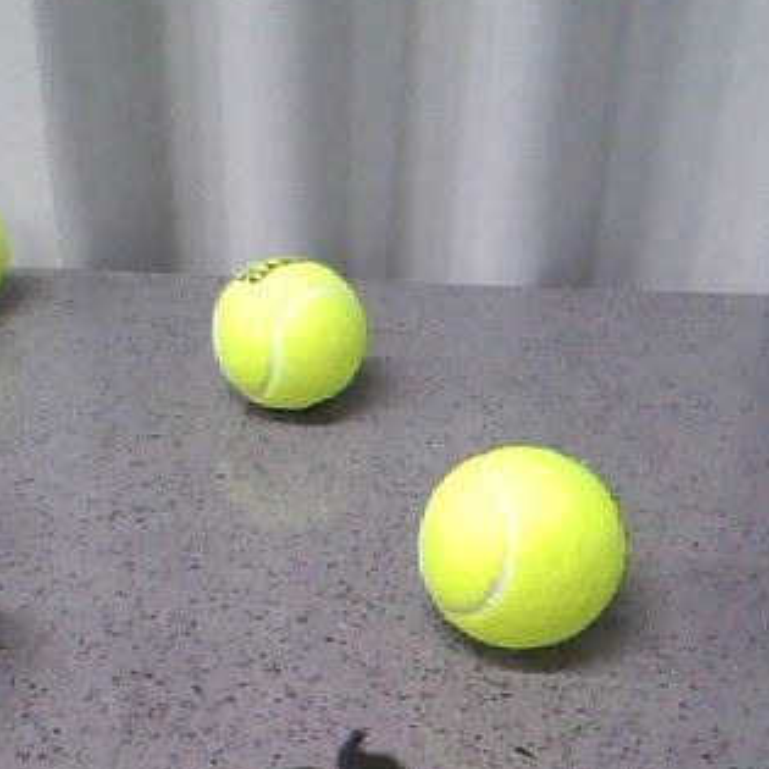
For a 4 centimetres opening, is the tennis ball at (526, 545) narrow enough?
no

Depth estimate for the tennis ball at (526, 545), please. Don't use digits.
thirty-seven centimetres

